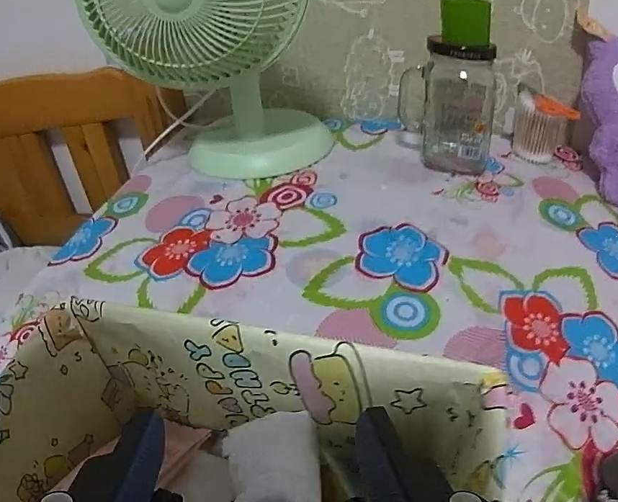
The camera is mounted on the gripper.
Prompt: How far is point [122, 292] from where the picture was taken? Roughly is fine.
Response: It's 337 millimetres away.

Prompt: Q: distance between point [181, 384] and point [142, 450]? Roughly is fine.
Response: ~102 millimetres

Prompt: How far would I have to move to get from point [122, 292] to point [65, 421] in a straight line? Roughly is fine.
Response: Estimated: 169 millimetres.

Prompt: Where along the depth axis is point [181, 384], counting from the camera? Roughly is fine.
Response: About 188 millimetres.

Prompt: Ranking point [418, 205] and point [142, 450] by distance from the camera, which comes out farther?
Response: Point [418, 205] is further away.

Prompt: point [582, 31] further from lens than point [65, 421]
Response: yes

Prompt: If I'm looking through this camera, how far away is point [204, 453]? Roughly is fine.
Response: Its depth is about 189 millimetres.

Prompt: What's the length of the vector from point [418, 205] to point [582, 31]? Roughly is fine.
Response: ~348 millimetres

